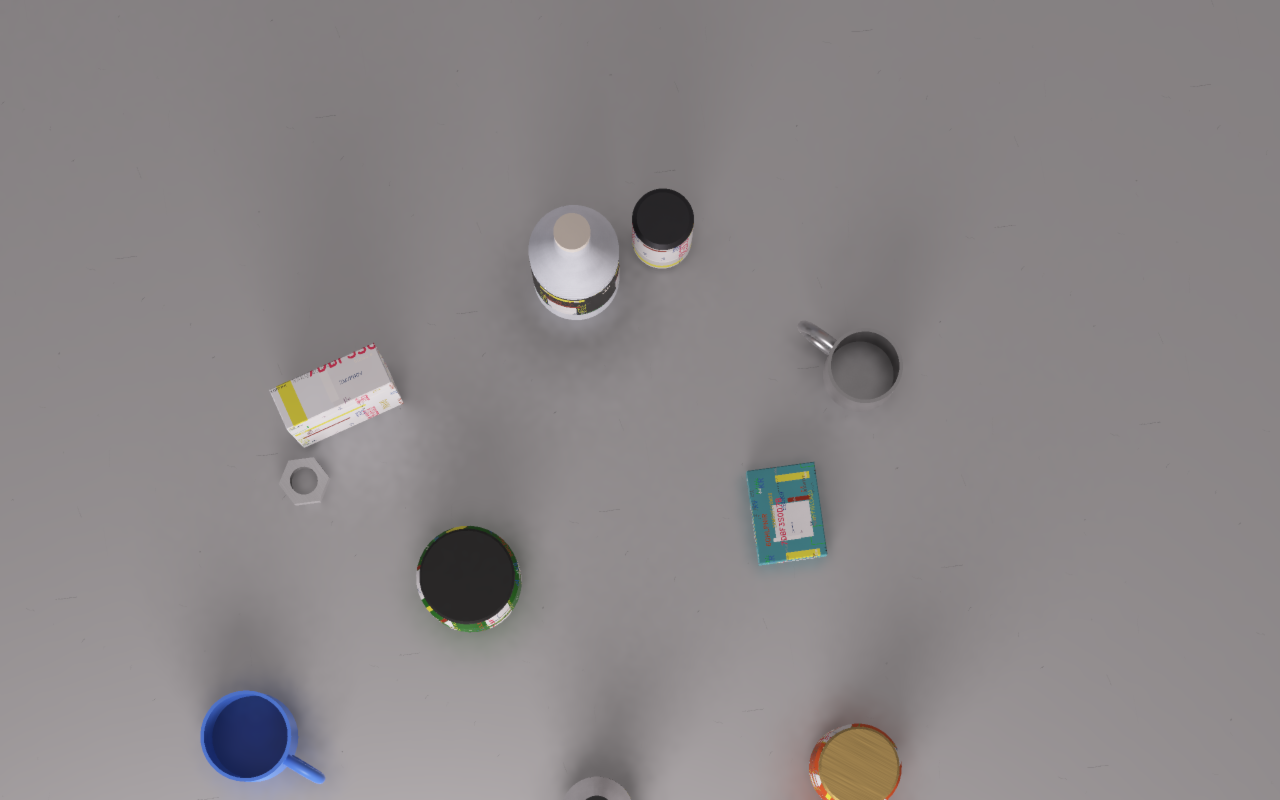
**Question:** How far is the box at pixel (336, 396) from where the picture was taken? Roughly is fine. Write numbers in words.
**Answer:** Three hundred forty-four centimetres

**Question:** Estimate depth: the point at (1179, 197). Roughly is fine. Write numbers in words.
**Answer:** Three hundred sixty-four centimetres

**Question:** Give me the depth of the nut at pixel (296, 467). Roughly is fine. Write numbers in words.
**Answer:** Three hundred sixty centimetres

**Question:** Give the depth of the can at pixel (662, 228) relative to the camera. Roughly is fine. Write numbers in words.
**Answer:** Three hundred fifty centimetres

**Question:** Work out how far the point at (1078, 471) is from the camera's viewpoint. Roughly is fine. Write numbers in words.
**Answer:** Three hundred sixty-two centimetres

**Question:** Judging from the image, how far is the nut at pixel (296, 467) from the box at pixel (336, 396)? Roughly is fine. Write numbers in words.
**Answer:** Eighteen centimetres

